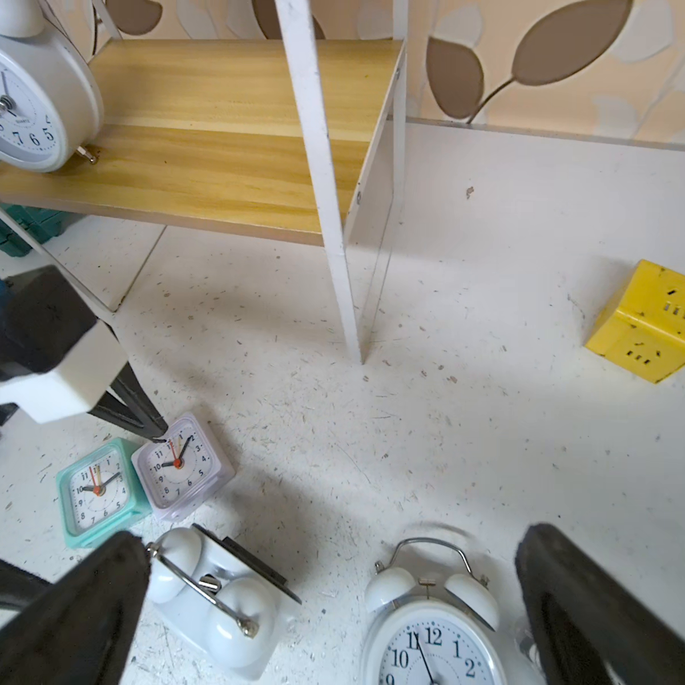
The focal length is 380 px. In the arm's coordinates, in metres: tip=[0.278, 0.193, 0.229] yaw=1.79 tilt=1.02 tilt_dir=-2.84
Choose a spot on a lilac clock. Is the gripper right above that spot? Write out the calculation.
Lilac clock: at (182, 467)
Going straight down, the gripper lands at: (368, 578)
Offset right in the picture ≈ -0.148 m
Offset up in the picture ≈ 0.073 m
Picture right, in the arm's axes = (cos(yaw), sin(yaw)) = (cos(1.79), sin(1.79)) = (-0.217, 0.976)
Picture up, in the arm's axes = (-sin(yaw), cos(yaw)) = (-0.976, -0.217)
Move = offset right × picture right + offset up × picture up = -0.148 × (-0.217, 0.976) + 0.073 × (-0.976, -0.217) = (-0.039, -0.160) m
New position = tip + move = (0.278, 0.193) + (-0.039, -0.160) = (0.239, 0.033) m
Distance to move = √((-0.039)² + (-0.160)²) = 0.165 m
Lined up (within 0.02 m)? 0.165 ≥ 0.02, so no
